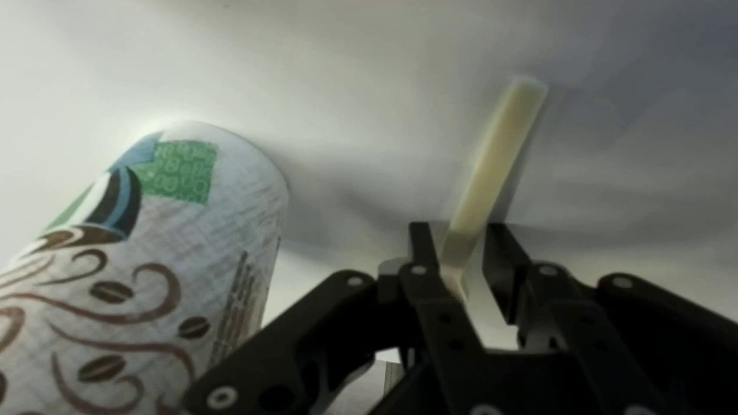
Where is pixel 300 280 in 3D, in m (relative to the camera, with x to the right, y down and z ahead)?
(-0.036, 0.039, 0.229)

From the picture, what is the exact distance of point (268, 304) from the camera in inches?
10.04

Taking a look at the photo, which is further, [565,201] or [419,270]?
[565,201]

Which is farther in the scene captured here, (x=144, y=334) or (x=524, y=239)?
(x=524, y=239)

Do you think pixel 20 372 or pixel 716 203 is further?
pixel 716 203

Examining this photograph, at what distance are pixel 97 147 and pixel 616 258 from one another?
8.46 inches

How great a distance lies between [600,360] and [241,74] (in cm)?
12.5

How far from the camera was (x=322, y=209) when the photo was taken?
183 mm

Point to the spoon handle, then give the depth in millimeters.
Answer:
[491,166], 150 millimeters

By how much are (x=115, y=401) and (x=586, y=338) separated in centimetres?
9.6

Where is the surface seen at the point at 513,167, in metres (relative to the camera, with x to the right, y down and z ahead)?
(0.050, -0.014, 0.150)

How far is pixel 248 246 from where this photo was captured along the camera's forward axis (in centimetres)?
13.2

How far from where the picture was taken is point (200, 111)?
0.154 m

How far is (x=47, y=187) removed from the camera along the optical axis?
0.666 feet

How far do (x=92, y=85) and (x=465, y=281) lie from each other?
6.60 inches

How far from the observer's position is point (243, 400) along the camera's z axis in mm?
81

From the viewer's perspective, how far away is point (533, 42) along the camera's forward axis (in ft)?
0.382

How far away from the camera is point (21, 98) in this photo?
16.4cm
